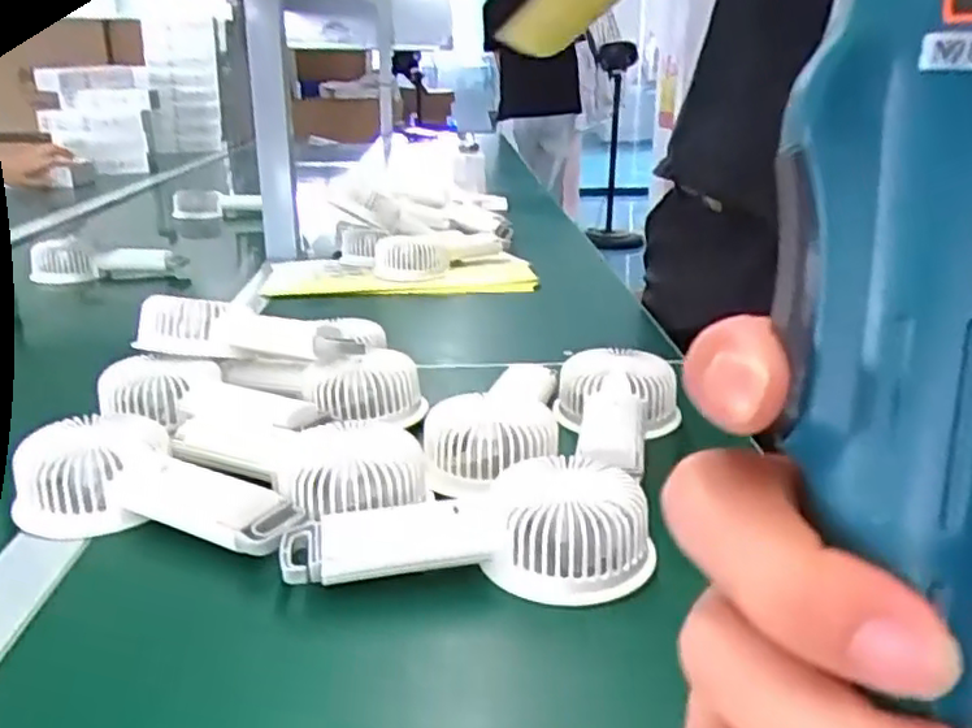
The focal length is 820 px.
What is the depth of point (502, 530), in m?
0.397
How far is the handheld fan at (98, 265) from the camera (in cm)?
101.0
